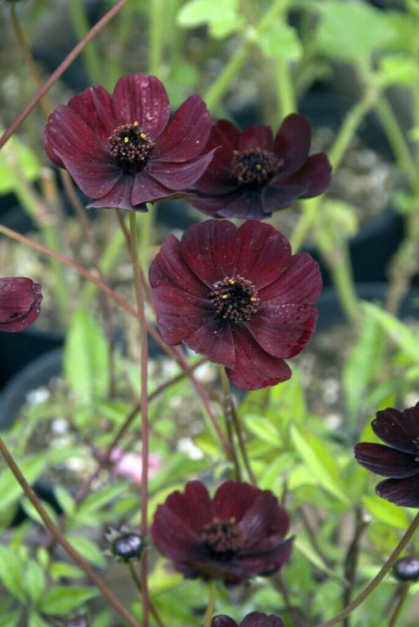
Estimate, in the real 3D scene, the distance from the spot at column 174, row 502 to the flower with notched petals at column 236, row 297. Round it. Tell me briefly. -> About 6cm apart.
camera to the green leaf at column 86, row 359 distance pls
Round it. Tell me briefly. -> Estimated at 59cm.
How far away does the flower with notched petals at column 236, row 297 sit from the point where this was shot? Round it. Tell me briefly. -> Somewhere near 34cm.
